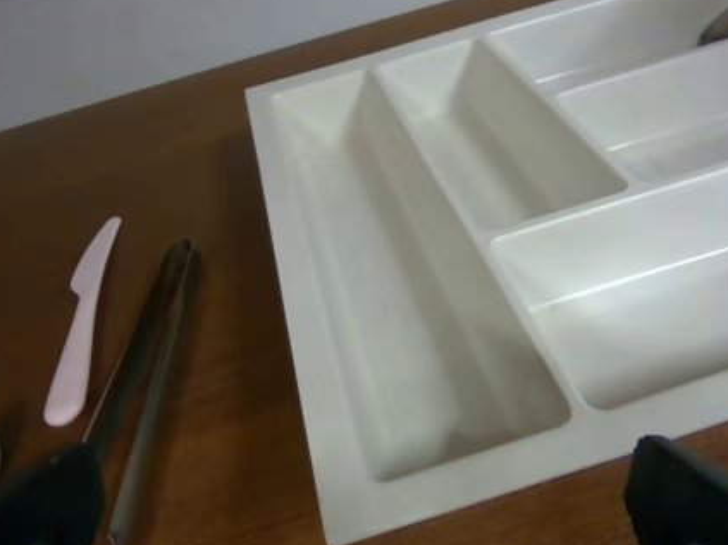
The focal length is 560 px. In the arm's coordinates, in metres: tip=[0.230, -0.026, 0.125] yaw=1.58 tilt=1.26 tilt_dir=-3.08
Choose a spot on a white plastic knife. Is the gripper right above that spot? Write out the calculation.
White plastic knife: pixel (66, 398)
Spot straight below the gripper: below the picture
Error right in the picture ≈ -0.185 m
Error up in the picture ≈ 0.118 m
Picture right, in the arm's axes = (cos(yaw), sin(yaw)) = (cos(1.58), sin(1.58)) = (-0.009, 1.000)
Picture up, in the arm's axes = (-sin(yaw), cos(yaw)) = (-1.000, -0.009)
Move = error right × picture right + error up × picture up = -0.185 × (-0.009, 1.000) + 0.118 × (-1.000, -0.009) = (-0.116, -0.186) m
Target = tip + move = (0.230, -0.026) + (-0.116, -0.186) = (0.114, -0.212) m
Length of the move = √((-0.116)² + (-0.186)²) = 0.219 m
Lined up (within 0.02 m)? 0.219 ≥ 0.02, so no
